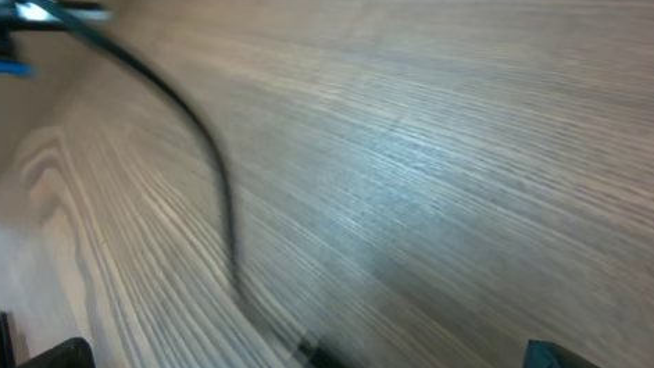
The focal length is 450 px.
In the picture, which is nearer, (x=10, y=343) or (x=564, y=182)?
(x=564, y=182)

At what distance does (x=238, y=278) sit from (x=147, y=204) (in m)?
0.165

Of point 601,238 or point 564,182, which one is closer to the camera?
point 601,238

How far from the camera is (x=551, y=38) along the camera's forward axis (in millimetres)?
253

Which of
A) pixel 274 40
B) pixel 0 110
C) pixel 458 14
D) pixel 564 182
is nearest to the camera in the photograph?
pixel 564 182

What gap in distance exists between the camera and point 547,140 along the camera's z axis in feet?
0.739

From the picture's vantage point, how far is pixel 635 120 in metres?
0.206

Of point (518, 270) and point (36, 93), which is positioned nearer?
point (518, 270)

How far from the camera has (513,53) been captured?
0.863 ft

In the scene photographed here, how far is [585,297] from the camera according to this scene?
183 mm

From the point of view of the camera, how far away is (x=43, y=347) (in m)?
0.405

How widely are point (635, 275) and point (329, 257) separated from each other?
0.489 feet

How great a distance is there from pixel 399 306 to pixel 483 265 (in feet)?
0.152

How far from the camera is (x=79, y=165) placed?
1.853 feet

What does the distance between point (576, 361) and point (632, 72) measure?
188 millimetres

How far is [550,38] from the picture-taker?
25.3cm

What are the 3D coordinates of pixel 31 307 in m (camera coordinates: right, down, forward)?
(-0.313, 0.131, 0.460)

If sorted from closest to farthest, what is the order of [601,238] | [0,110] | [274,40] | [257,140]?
[601,238], [257,140], [274,40], [0,110]

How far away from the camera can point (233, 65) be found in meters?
0.452

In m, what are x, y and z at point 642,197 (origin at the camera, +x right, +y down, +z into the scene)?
(0.131, 0.006, 0.189)

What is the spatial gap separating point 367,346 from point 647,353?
4.59 inches

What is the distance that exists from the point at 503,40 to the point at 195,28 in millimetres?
407

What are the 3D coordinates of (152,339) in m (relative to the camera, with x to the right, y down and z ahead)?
(-0.129, 0.114, 0.324)
